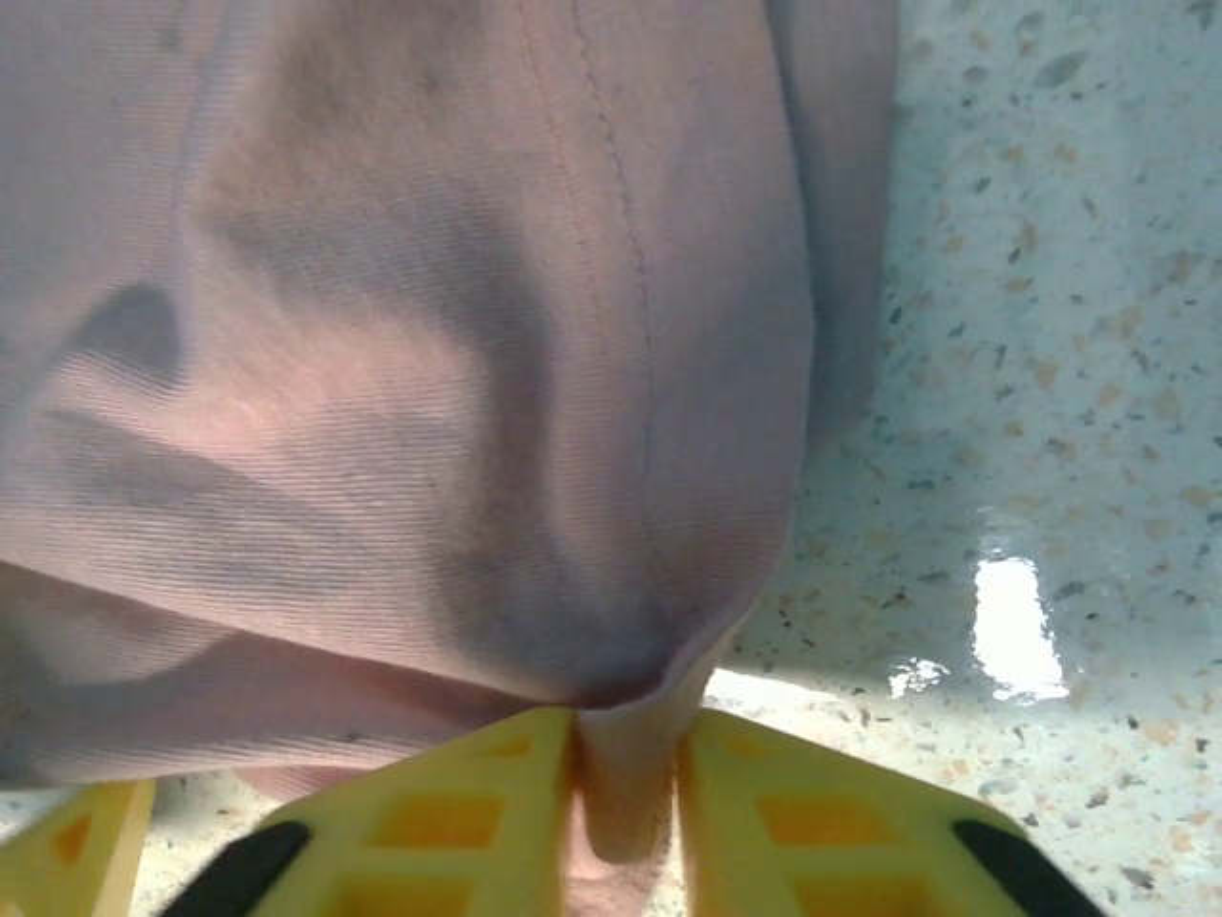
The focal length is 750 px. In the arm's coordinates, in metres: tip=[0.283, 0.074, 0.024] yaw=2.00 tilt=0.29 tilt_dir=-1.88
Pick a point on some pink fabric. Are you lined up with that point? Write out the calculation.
Pink fabric: at (422, 381)
Where the gripper would land: (624, 744)
Gap right in the image ≈ -0.025 m
Gap up in the image ≈ 0.044 m
Image right, in the arm's axes = (cos(yaw), sin(yaw)) = (cos(2.00), sin(2.00)) = (-0.416, 0.909)
Image up, in the arm's axes = (-sin(yaw), cos(yaw)) = (-0.909, -0.416)
Move = gap right × image right + gap up × image up = -0.025 × (-0.416, 0.909) + 0.044 × (-0.909, -0.416) = (-0.030, -0.041) m
Goal = tip + move = (0.283, 0.074) + (-0.030, -0.041) = (0.253, 0.033) m
Length of the move = √((-0.030)² + (-0.041)²) = 0.051 m
Lined up (within 0.02 m)? 0.051 ≥ 0.02, so no
